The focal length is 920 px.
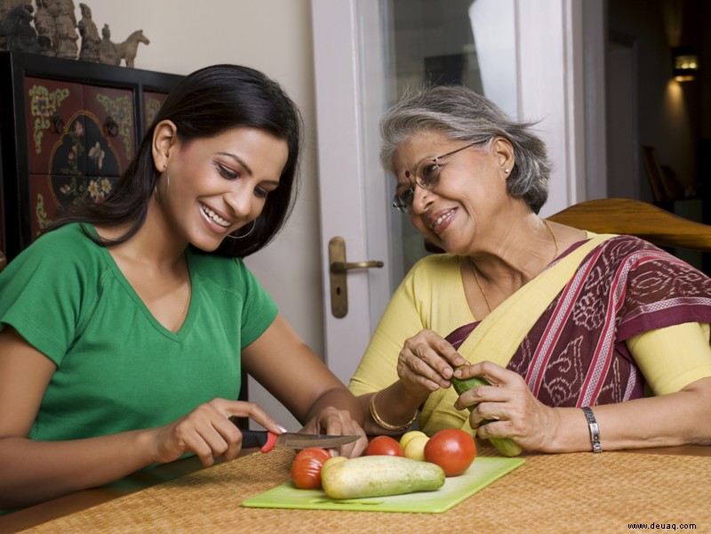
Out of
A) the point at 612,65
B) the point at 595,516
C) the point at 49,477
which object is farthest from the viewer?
the point at 612,65

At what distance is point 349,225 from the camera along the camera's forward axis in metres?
3.14

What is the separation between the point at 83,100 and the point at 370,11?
99cm

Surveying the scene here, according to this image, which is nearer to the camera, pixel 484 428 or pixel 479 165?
pixel 484 428

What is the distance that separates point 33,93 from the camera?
2730mm

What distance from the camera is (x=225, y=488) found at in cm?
134

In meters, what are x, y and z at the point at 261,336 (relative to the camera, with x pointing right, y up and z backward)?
(-0.20, -0.15, -1.95)

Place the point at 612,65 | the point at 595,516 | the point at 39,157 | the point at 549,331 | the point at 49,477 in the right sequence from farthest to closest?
the point at 612,65, the point at 39,157, the point at 549,331, the point at 49,477, the point at 595,516

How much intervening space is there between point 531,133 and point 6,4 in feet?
5.86

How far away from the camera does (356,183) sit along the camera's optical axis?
311 cm

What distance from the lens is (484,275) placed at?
79.4 inches

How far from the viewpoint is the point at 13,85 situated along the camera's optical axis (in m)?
2.64

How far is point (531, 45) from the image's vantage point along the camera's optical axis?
2.87 m

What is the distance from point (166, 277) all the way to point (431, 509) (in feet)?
2.74

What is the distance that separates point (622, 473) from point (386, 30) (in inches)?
84.9

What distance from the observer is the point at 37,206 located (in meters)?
2.76

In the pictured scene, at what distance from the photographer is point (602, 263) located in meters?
1.85

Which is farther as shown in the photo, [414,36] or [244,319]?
[414,36]

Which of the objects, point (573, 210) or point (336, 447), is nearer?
point (336, 447)

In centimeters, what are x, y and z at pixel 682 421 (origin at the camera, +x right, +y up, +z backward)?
(55, -26, -156)

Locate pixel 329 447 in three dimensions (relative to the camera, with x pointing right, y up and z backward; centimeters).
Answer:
(-4, -28, -146)

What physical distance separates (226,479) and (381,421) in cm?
51

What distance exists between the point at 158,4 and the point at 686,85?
6.08 meters
